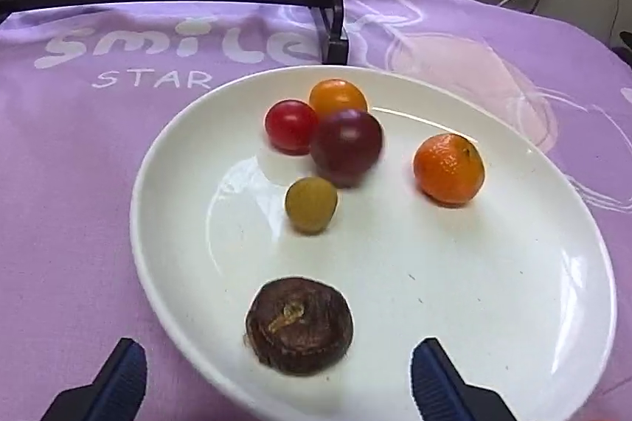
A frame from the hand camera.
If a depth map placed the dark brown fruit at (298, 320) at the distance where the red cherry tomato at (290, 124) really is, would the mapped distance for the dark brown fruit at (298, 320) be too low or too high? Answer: too high
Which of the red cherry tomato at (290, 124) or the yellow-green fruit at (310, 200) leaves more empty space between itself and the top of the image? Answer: the yellow-green fruit
